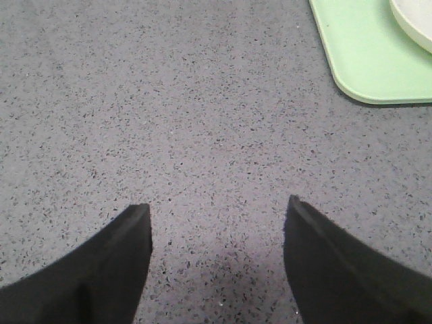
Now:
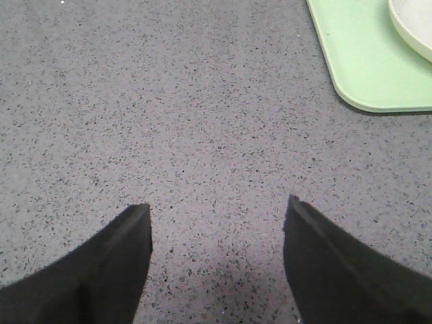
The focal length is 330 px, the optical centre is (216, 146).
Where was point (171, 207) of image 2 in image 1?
[170, 200]
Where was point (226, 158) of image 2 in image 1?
[225, 151]
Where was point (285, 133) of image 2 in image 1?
[284, 125]
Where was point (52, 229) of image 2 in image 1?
[50, 221]
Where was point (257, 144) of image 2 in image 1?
[256, 137]
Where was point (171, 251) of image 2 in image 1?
[170, 243]
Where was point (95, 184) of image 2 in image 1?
[93, 177]
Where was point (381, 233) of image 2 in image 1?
[379, 225]
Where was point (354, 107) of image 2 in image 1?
[353, 99]
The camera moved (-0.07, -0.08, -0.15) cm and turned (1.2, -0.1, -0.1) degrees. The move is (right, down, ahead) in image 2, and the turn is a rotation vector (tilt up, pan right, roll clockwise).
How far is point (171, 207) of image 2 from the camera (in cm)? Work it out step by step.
Match in image 1: (170, 200)
Lens distortion: small
With the camera's turn undone = (170, 200) rotated by (-1.2, 0.1, 0.1) degrees = (170, 207)
Parallax in x = 170 - 171 = -1 px, too small to triangulate
Estimated depth ~ 25.0 cm
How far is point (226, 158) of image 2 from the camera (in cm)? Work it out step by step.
Match in image 1: (225, 151)
Lens distortion: small
With the camera's turn undone = (225, 151) rotated by (-1.2, 0.1, 0.1) degrees = (226, 158)
Parallax in x = 226 - 226 = 0 px, too small to triangulate
Estimated depth ~ 27.4 cm
